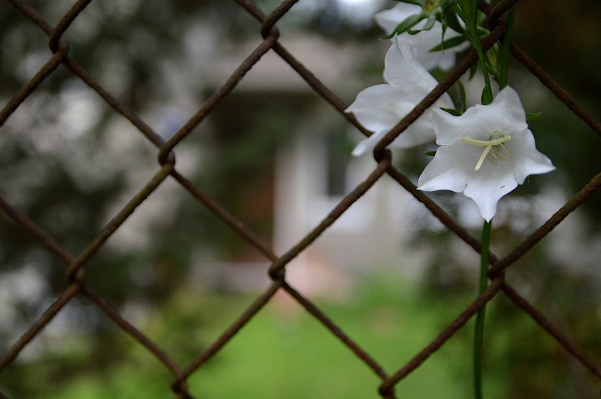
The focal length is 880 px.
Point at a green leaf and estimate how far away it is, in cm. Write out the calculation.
Location: (407, 24)
Edge pixels: (382, 38), (425, 13)
Size in the image = √((425 − 382)² + (38 − 13)²) = 50 px
Real size ≈ 1.6 cm
Distance = focal length × real size / size in the image = 880 × 1.6 / 50 = 28.2 cm
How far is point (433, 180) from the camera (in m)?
0.274
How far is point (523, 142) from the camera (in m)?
0.266
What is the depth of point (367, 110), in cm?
29.6
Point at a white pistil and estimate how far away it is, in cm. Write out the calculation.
Location: (489, 146)
Edge pixels: (459, 139), (511, 138)
Size in the image = √((511 − 459)² + (139 − 138)²) = 52 px
Real size ≈ 1.6 cm
Distance = focal length × real size / size in the image = 880 × 1.6 / 52 = 27.1 cm
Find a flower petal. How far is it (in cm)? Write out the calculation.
Location: (379, 107)
Edge pixels: (346, 111), (410, 103)
Size in the image = √((410 − 346)² + (111 − 103)²) = 64 px
Real size ≈ 2.2 cm
Distance = focal length × real size / size in the image = 880 × 2.2 / 64 = 30.3 cm
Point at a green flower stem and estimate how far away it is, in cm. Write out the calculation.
Location: (506, 48)
Edge pixels: (501, 88), (513, 5)
Size in the image = √((513 − 501)² + (88 − 5)²) = 84 px
Real size ≈ 2.6 cm
Distance = focal length × real size / size in the image = 880 × 2.6 / 84 = 27.2 cm
